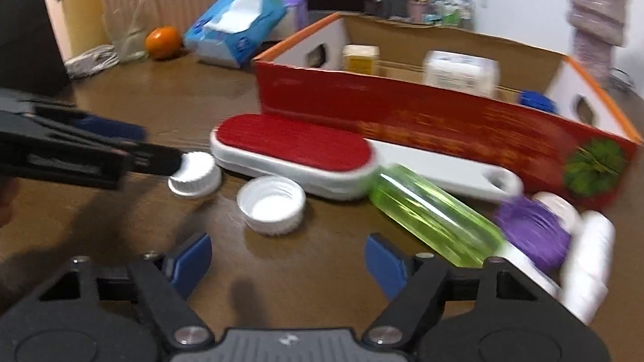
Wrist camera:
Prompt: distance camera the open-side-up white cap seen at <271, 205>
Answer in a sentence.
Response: The estimated depth of the open-side-up white cap seen at <271, 205> from the camera is 20.6 centimeters.

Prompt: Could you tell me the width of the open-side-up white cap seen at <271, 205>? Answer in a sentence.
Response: A grasp on the open-side-up white cap seen at <271, 205> requires a jaw opening of about 4.2 centimeters.

